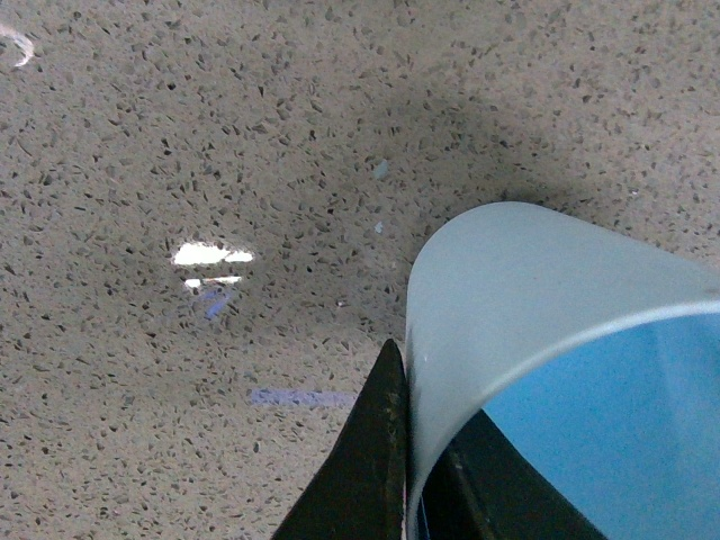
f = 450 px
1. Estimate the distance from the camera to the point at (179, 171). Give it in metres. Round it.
0.13 meters
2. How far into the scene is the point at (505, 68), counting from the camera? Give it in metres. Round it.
0.13 meters
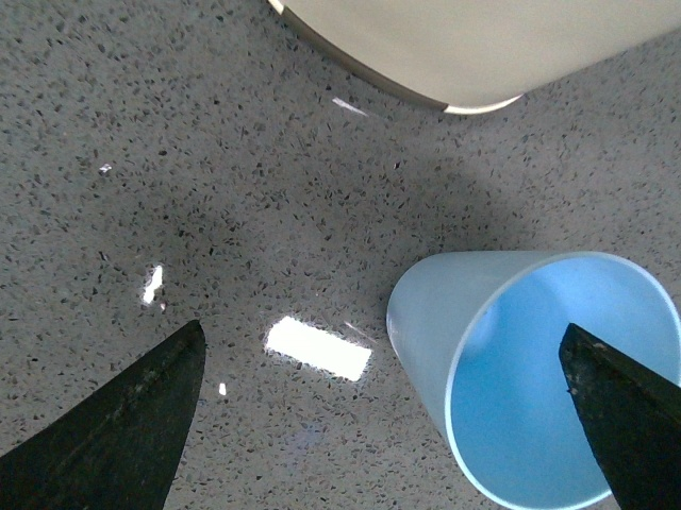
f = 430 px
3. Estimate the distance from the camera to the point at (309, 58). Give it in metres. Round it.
0.17 meters
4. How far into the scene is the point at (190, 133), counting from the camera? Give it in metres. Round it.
0.16 meters
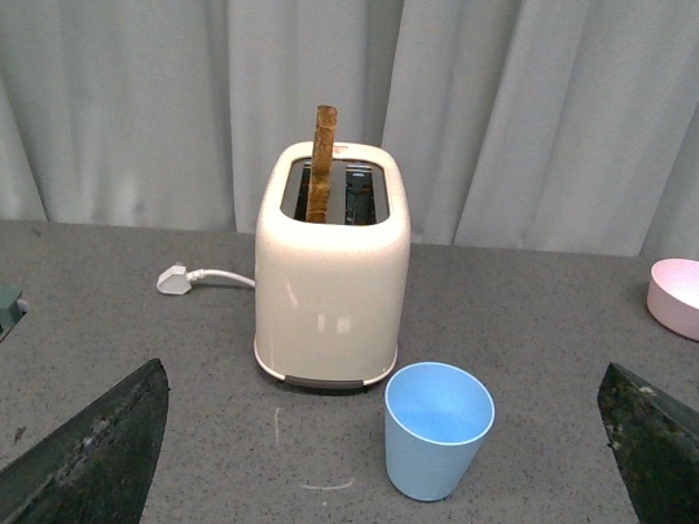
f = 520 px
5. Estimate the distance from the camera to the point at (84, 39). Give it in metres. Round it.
0.61 meters
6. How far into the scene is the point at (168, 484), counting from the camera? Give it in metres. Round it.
0.38 meters
